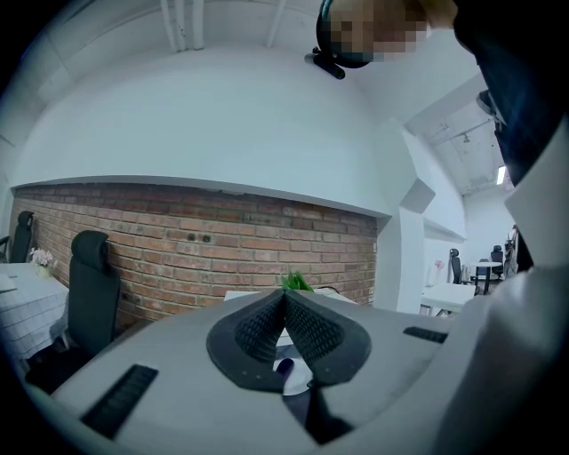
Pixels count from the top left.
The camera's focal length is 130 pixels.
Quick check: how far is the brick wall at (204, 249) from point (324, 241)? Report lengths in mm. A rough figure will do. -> 618 millimetres
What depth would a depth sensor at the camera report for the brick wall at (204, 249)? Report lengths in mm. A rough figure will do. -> 547 millimetres
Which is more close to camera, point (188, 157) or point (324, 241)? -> point (188, 157)
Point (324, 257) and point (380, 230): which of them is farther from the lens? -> point (380, 230)
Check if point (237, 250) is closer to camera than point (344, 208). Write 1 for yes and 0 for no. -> 1
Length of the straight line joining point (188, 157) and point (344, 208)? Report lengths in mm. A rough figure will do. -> 791 millimetres
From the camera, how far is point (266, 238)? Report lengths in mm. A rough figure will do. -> 638 millimetres
